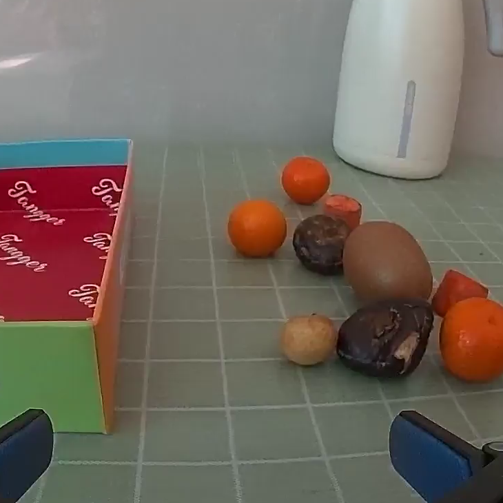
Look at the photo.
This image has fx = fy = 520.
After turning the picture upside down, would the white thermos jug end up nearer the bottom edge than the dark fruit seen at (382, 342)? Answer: yes
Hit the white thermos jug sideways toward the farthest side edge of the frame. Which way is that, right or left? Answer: left
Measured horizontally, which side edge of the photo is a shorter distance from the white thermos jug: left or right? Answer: right
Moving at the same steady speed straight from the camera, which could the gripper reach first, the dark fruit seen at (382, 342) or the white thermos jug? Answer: the dark fruit
